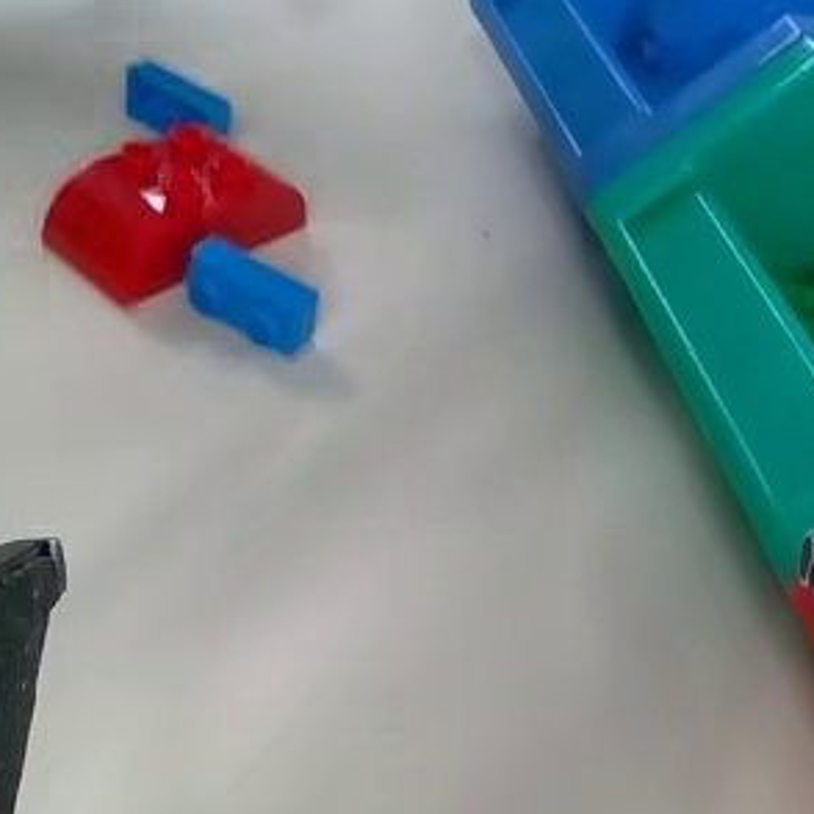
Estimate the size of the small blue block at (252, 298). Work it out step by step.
Physical span ≈ 3.3 cm
Edges: (191, 265), (313, 331)
Span in the image = √((313 − 191)² + (331 − 265)²) = 139 px
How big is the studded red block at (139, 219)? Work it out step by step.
Physical span ≈ 5.6 cm
Edges: (60, 256), (259, 165)
Span in the image = √((259 − 60)² + (256 − 165)²) = 219 px
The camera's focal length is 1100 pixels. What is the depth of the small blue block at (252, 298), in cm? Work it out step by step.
Depth = focal length × physical span / span in the image = 1100 × 3.3 / 139 = 26.1 cm
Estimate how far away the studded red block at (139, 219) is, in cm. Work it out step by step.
Depth = focal length × physical span / span in the image = 1100 × 5.6 / 219 = 28.1 cm
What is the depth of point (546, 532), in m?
0.237
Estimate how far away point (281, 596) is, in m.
0.212
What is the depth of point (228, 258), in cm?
25.8
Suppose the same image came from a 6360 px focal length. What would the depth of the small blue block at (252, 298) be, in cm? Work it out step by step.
Depth = focal length × physical span / span in the image = 6360 × 3.3 / 139 = 151.0 cm
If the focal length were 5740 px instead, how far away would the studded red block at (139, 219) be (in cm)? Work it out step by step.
Depth = focal length × physical span / span in the image = 5740 × 5.6 / 219 = 146.8 cm
